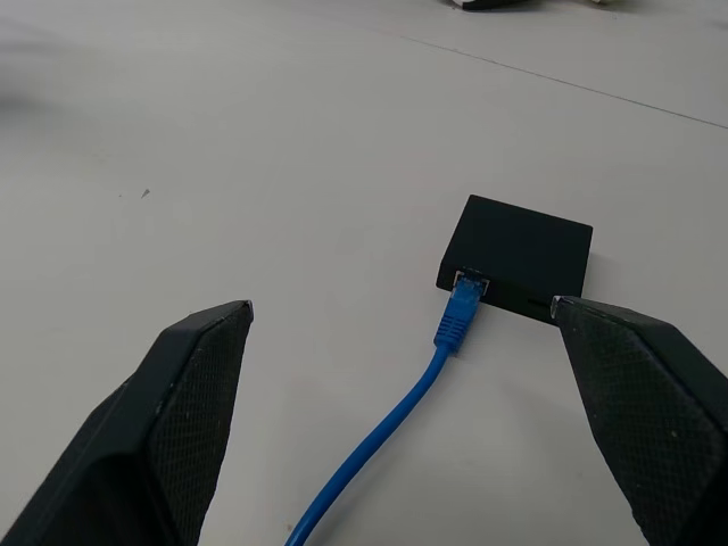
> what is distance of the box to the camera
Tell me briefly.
Around 17.5 centimetres.
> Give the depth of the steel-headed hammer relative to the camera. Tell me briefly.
The camera can't see the steel-headed hammer from here.
